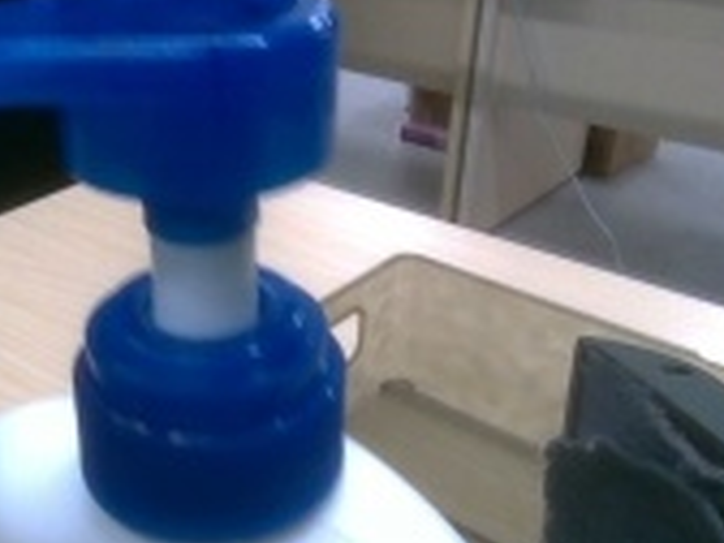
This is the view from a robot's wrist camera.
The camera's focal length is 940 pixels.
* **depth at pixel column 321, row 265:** 0.631 metres.
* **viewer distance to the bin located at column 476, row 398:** 0.488 metres.
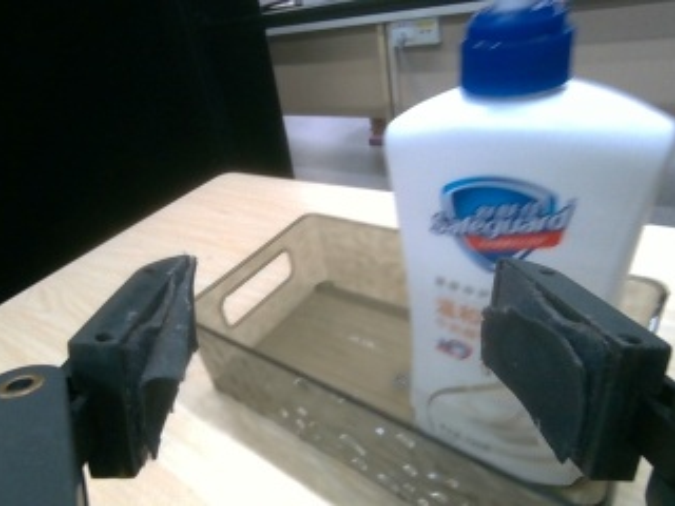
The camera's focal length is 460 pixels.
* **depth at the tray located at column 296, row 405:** 0.275 metres.
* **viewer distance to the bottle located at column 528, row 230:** 0.177 metres.
